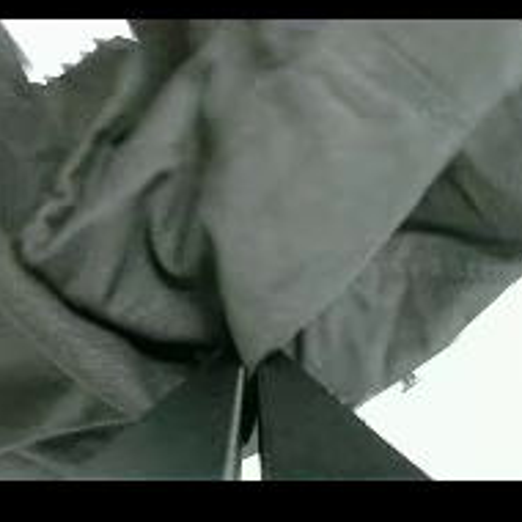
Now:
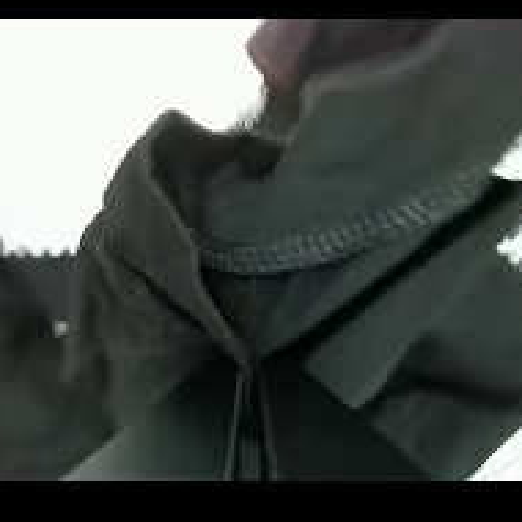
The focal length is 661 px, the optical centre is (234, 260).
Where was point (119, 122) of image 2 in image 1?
out of view
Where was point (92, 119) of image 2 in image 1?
out of view
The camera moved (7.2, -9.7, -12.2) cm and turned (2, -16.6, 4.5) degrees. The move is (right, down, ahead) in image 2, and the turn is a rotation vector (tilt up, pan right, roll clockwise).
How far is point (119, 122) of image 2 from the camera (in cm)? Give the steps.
Match in image 1: out of view, so can't triangulate
Depth by eye ≈ 40.3 cm
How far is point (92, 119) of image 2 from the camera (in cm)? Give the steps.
Match in image 1: out of view, so can't triangulate
Depth by eye ≈ 40.2 cm
